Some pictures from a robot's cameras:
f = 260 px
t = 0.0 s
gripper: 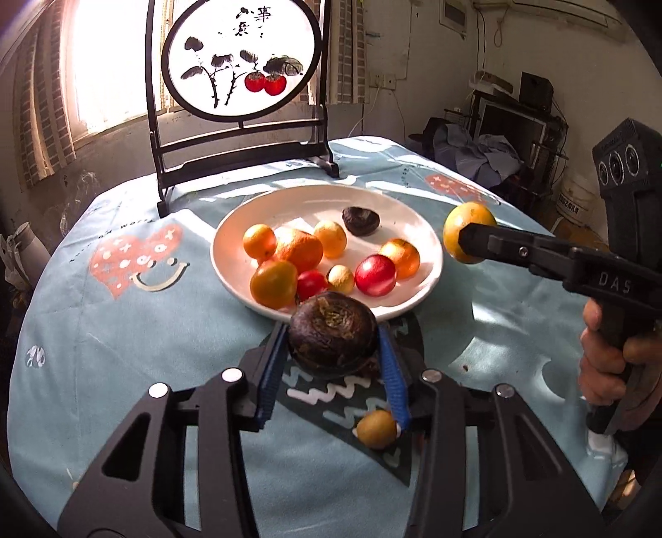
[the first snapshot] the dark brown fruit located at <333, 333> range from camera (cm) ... 10.6
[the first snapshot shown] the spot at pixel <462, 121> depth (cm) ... 124.3
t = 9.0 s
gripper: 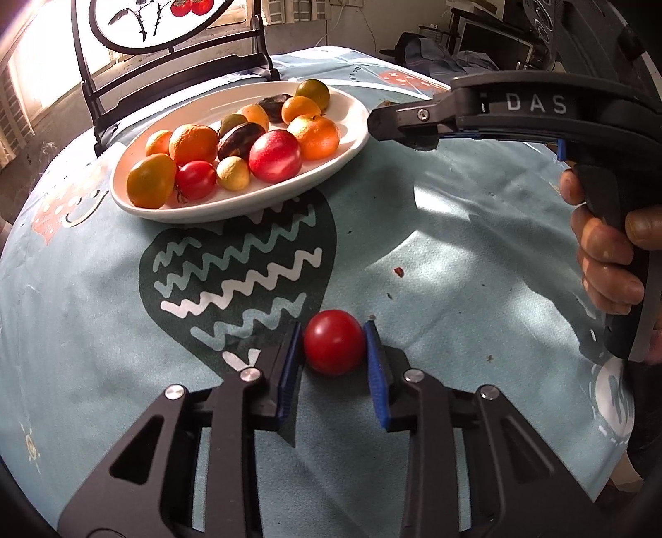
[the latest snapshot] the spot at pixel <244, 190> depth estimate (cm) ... 17.8
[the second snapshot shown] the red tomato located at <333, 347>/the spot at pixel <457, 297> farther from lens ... spot at pixel <457, 297>
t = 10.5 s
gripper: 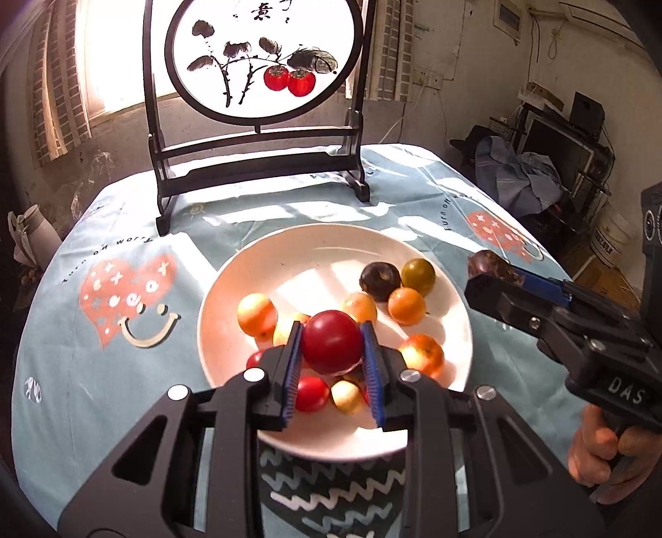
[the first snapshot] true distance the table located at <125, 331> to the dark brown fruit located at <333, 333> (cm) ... 22.7
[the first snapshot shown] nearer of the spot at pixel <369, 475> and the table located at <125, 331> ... spot at pixel <369, 475>
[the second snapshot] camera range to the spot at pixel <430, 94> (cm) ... 31.5
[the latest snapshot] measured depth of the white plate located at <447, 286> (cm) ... 25.8
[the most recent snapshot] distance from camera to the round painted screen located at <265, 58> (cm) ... 27.9
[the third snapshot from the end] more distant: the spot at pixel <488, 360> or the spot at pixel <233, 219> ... spot at pixel <233, 219>
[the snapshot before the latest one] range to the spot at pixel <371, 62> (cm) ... 42.0
